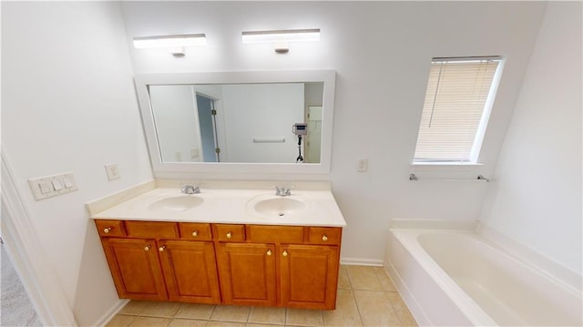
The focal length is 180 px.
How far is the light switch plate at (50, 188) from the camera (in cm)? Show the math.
Edges: (31, 190), (75, 179)
True span: about 26.7 cm
Span in the image = sqrt((75 - 31)^2 + (190 - 179)^2) = 45 px
Depth = focal length * true span / span in the image = 180 * 26.7 / 45 = 106.8 cm
